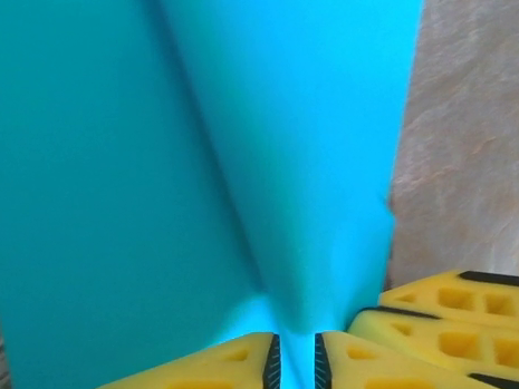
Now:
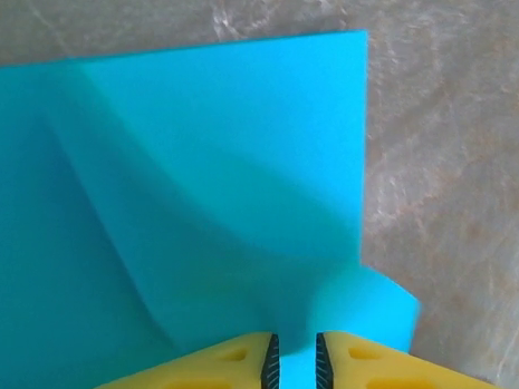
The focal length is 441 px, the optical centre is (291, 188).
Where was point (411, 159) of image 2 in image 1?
[439, 128]
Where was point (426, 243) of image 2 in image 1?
[442, 215]
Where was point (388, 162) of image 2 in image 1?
[420, 126]
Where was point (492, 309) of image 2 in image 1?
hidden
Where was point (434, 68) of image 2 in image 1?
[469, 39]
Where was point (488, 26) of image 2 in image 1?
out of view
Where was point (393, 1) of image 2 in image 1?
out of view
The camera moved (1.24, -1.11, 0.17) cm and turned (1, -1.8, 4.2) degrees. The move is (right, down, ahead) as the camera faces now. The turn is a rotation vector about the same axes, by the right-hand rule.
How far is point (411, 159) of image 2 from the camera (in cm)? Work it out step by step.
In image 1: (439, 128)
Lens distortion: small
Without the rotation = (439, 128) rotated by (-1, 1.8, -4.2) degrees = (450, 124)
Parallax in x = 450 - 411 = 39 px
Pixels from centre = 450 - 291 = 159 px
Depth = (focal length * move right - pixels from centre * move ahead) / parallax = (441 * 1.24 - 159 * 0.17) / 39 = (546.84 - 27.03) / 39 = 519.81 / 39 = 13.3 cm
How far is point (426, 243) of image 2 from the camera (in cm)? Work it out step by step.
In image 1: (442, 215)
Lens distortion: small
Without the rotation = (442, 215) rotated by (-1, 1.8, -4.2) degrees = (460, 211)
Parallax in x = 460 - 426 = 34 px
Pixels from centre = 460 - 291 = 169 px
Depth = (focal length * move right - pixels from centre * move ahead) / parallax = (441 * 1.24 - 169 * 0.17) / 34 = (546.84 - 28.73) / 34 = 518.11 / 34 = 15.2 cm
